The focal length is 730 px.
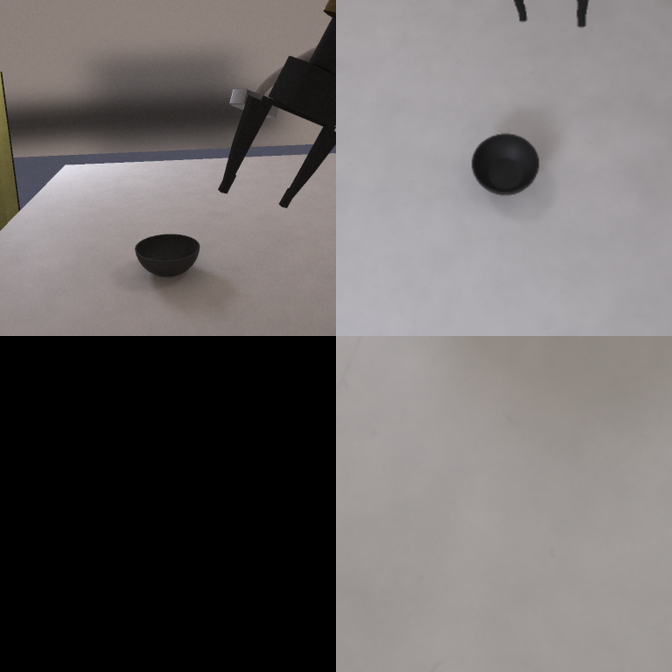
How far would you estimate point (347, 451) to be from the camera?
322 mm

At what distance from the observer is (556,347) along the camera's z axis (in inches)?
11.33

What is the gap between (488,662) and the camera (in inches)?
12.20

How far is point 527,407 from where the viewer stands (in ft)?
0.964

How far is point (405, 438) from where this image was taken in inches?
12.29

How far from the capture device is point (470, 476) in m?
0.305

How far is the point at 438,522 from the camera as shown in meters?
0.311

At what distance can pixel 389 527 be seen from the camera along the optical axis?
1.046ft
